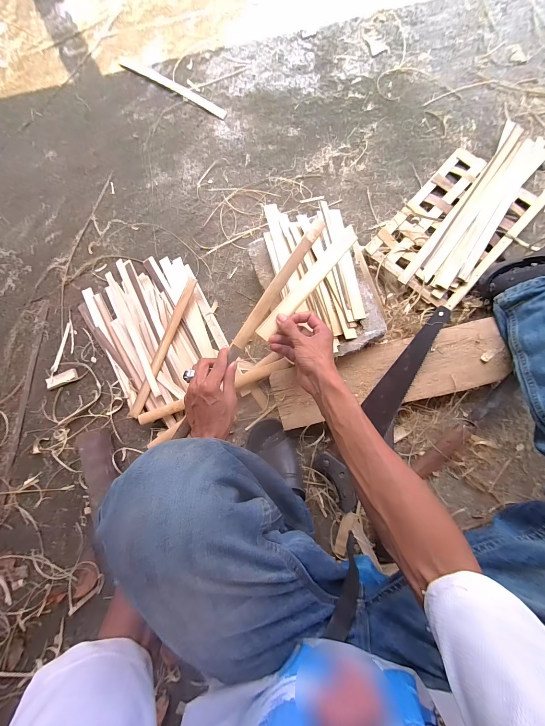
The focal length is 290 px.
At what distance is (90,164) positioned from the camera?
0.740m

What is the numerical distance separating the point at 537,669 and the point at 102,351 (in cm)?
79.7

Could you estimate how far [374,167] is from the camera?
2.243 feet

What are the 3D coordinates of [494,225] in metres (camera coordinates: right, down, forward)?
(0.466, -0.289, 0.600)

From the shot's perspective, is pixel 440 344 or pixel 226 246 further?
pixel 226 246

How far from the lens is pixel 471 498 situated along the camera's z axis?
0.578m

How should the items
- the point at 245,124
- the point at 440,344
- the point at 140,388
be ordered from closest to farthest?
the point at 440,344 → the point at 140,388 → the point at 245,124

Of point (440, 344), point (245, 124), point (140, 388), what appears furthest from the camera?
point (245, 124)

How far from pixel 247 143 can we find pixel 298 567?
867 millimetres

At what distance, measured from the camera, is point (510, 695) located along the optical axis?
185mm

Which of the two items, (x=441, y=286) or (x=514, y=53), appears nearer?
(x=441, y=286)

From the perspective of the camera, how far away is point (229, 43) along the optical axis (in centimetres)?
74.6

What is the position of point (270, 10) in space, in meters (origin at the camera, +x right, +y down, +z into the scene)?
(-0.006, -0.917, 0.744)

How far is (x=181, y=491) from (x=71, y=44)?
1.219 metres

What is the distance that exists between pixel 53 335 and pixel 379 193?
859 millimetres

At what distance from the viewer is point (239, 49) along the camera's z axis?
74.3 cm

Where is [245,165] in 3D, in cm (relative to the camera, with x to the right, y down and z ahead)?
(-6.6, -48.9, 70.6)

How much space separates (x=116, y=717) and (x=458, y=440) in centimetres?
61.0

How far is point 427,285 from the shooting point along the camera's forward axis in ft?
1.962

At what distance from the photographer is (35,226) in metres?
0.730

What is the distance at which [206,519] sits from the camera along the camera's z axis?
196 mm

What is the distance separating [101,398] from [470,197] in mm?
946
